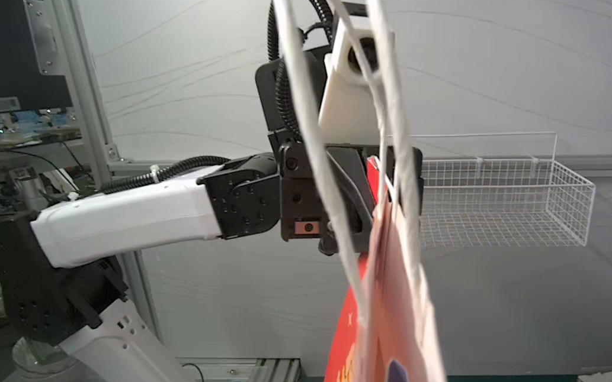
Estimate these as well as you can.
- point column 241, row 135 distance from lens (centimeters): 71.4
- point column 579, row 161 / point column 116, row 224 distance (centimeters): 67.5
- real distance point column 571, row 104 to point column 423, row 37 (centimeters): 26.2
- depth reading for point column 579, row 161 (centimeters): 62.2
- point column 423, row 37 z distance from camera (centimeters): 63.0
